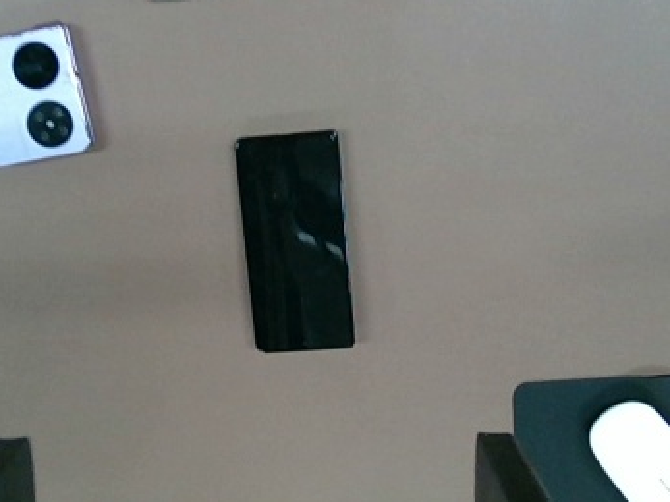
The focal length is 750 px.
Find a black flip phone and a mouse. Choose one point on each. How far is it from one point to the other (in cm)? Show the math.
Black flip phone: pixel (292, 205), depth ≈ 52.4 cm
Mouse: pixel (640, 452), depth ≈ 53.9 cm
Difference across the image ≈ 31.0 cm
Depth difference = 53.9 - 52.4 = 1.5 cm
Straight-line distance = √(difference across the image² + depth difference²) = √(31.0² + 1.5²) = 31.0 cm
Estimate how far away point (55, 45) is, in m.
0.493
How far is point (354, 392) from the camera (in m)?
0.555
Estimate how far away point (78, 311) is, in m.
0.544
